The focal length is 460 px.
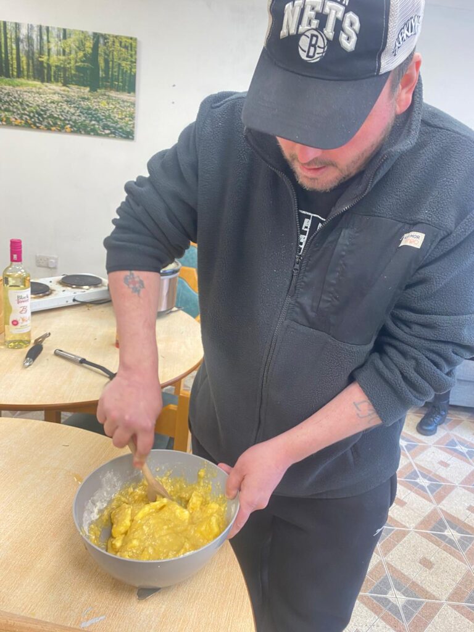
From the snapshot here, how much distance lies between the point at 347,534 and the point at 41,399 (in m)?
0.83

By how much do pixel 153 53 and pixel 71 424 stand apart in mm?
2798

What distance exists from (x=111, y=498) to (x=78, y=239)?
10.5ft

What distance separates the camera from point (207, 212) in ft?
3.15

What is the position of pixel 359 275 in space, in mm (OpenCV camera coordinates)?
(231, -76, 872)

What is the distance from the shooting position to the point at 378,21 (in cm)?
66

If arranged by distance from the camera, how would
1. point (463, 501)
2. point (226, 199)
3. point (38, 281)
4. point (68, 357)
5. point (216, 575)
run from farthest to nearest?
point (463, 501), point (38, 281), point (68, 357), point (226, 199), point (216, 575)

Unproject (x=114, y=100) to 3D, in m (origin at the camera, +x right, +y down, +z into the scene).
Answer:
(-0.89, -1.57, 3.38)

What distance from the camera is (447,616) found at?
67.2 inches

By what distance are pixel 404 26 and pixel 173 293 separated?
4.41ft

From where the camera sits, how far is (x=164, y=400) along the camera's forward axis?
1942 mm

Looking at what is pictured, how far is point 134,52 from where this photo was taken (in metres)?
3.27

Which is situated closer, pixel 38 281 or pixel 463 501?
pixel 38 281

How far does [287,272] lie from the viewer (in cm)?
91

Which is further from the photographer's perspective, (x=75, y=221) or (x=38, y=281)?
(x=75, y=221)

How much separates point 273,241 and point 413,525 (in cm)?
178

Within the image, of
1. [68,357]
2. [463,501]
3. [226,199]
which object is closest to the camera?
[226,199]

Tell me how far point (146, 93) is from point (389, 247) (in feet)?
10.2

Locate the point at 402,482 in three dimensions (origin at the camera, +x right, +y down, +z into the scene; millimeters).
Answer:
(849, 858, 2377)

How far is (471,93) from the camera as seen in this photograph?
3412 mm

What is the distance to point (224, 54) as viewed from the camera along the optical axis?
332cm

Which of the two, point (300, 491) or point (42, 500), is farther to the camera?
point (300, 491)

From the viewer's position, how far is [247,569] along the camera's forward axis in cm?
120
